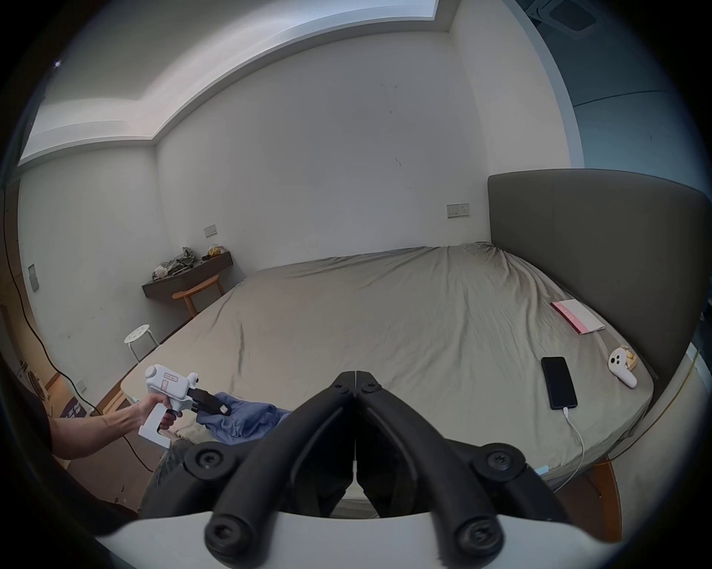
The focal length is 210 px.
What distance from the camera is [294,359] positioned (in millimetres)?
618

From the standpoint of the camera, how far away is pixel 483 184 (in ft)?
4.087

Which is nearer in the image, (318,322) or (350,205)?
(318,322)

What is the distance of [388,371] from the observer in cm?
51.4

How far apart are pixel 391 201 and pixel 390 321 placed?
39.84 inches

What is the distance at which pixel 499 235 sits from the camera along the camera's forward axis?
3.937 feet

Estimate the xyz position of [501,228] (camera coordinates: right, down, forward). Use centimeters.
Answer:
(96.8, -38.1, 116.1)

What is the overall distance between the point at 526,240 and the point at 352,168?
3.983 ft

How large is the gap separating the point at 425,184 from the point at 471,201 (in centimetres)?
36.7

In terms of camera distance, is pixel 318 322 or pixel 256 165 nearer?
pixel 318 322

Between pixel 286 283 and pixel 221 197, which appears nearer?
pixel 286 283

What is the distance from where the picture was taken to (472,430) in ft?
1.019

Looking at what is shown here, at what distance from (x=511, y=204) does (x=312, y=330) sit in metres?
1.273

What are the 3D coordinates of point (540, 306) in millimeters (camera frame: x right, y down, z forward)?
(675, 81, 578)

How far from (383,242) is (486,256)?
2.433 ft

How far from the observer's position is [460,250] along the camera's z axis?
4.247ft

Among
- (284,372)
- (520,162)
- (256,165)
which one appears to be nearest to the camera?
(284,372)

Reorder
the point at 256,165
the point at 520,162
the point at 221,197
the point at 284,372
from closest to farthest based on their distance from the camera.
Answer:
the point at 284,372 < the point at 520,162 < the point at 256,165 < the point at 221,197

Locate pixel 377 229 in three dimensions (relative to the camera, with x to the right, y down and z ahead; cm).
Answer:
(15.6, -41.0, 151.5)

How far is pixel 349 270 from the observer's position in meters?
1.294

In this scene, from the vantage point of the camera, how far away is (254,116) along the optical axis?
1245 mm

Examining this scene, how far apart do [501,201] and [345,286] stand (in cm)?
112.9

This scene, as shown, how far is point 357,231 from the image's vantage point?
1.545 meters
